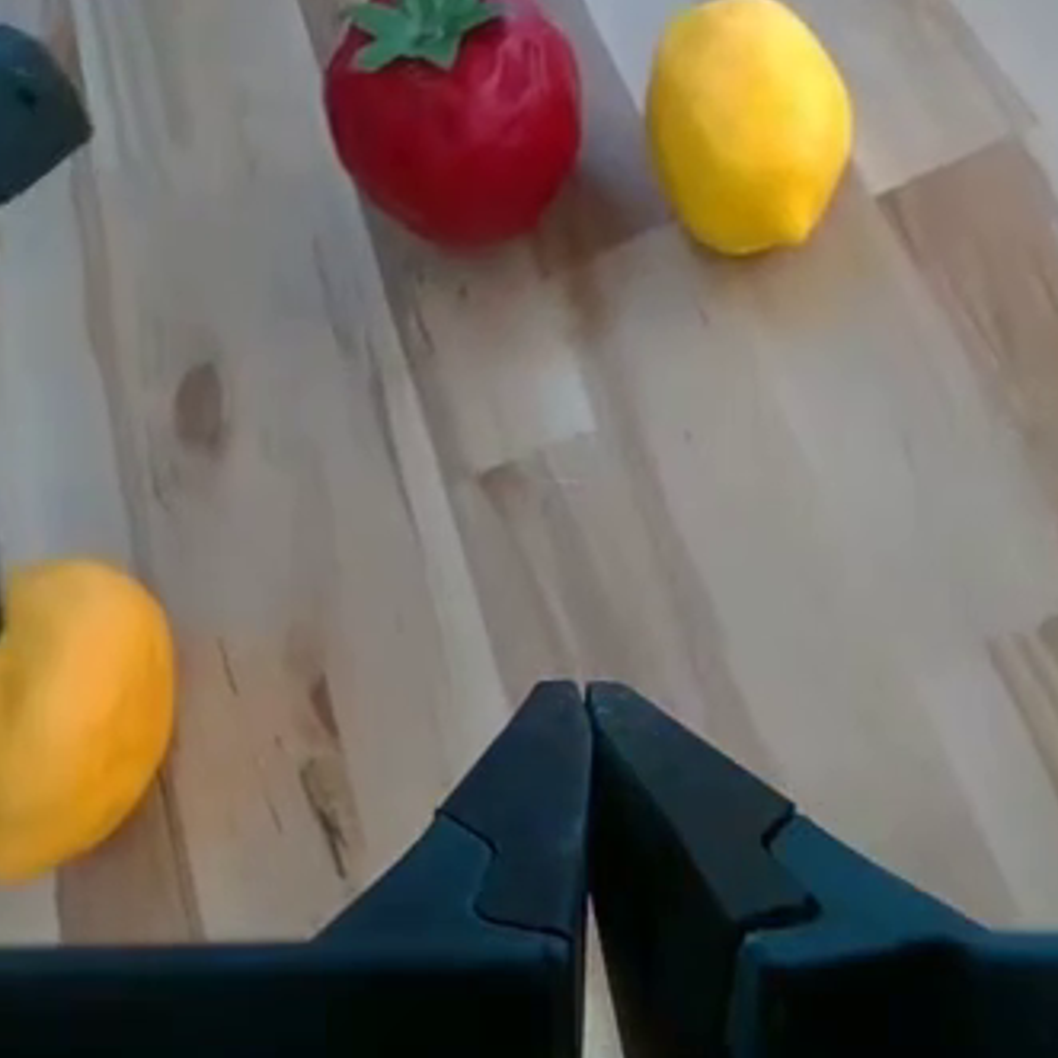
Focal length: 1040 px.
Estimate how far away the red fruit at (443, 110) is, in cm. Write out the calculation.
Actual size ≈ 6.3 cm
Edges: (327, 110), (580, 110)
Size in the image = 580 - 327 = 253 px
Depth = focal length × actual size / size in the image = 1040 × 6.3 / 253 = 25.9 cm
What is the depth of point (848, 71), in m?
0.283
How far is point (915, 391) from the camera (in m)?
0.247
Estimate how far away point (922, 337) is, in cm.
25.1
